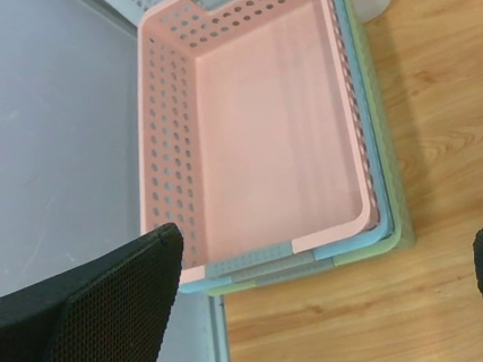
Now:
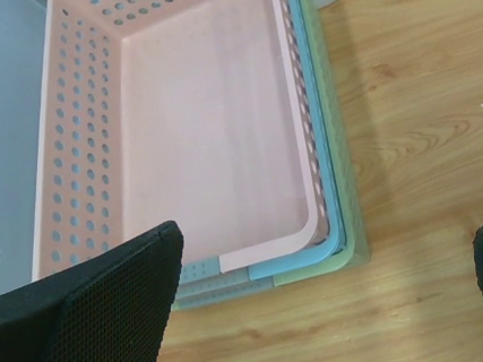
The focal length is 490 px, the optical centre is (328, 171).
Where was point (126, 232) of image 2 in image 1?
[207, 224]
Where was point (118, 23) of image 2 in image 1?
[192, 45]
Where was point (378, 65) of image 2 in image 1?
[419, 71]
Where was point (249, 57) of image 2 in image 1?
[306, 71]
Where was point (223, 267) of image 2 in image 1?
[294, 249]
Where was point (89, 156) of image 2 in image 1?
[177, 161]
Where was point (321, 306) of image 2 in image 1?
[374, 284]
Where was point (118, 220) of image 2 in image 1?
[201, 213]
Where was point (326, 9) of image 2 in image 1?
[371, 23]
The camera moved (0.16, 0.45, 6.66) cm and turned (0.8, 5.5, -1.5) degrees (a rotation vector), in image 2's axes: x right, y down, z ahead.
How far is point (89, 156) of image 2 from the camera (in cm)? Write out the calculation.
Match in image 1: (177, 161)
Lens distortion: small
Corrected for the turn = (177, 161) rotated by (-0.8, -5.5, 1.5) degrees = (124, 163)
Disparity in x = 124 - 89 = 35 px
Pixels from centre = 124 - 328 = -204 px
Depth = (focal length × move right - pixels from centre × move ahead) / disparity = (490 × 0.16 - (-204) × 6.66) / 35 = (78.4 - (-1358.64)) / 35 = 1437.04 / 35 = 41.1 cm
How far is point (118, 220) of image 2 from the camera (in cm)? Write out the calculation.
Match in image 1: (201, 213)
Lens distortion: small
Corrected for the turn = (201, 213) rotated by (-0.8, -5.5, 1.5) degrees = (148, 217)
Disparity in x = 148 - 118 = 30 px
Pixels from centre = 148 - 328 = -180 px
Depth = (focal length × move right - pixels from centre × move ahead) / disparity = (490 × 0.16 - (-180) × 6.66) / 30 = (78.4 - (-1198.8)) / 30 = 1277.2 / 30 = 42.6 cm
